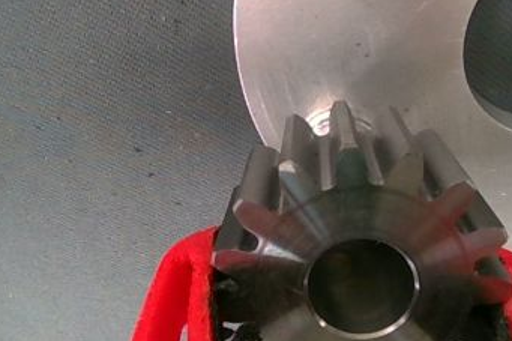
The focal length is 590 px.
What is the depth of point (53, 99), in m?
0.128
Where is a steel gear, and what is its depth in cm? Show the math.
Position in the image: (364, 271)
Edge pixels: (237, 187), (466, 329)
Apparent size = sqrt((466 - 237)^2 + (329 - 187)^2) = 269 px
Physical size ≈ 3.7 cm
Distance from the camera = focal length * physical size / apparent size = 590 * 3.7 / 269 = 8.1 cm
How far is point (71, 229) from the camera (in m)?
0.150
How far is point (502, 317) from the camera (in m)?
0.077
